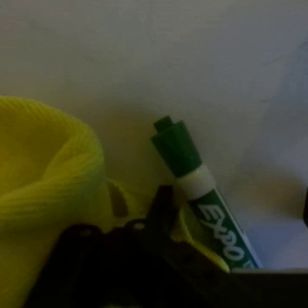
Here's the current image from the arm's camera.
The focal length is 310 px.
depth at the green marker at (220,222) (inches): 6
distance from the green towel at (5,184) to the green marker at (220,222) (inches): 4
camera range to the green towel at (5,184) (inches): 5
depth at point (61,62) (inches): 6
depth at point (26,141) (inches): 5
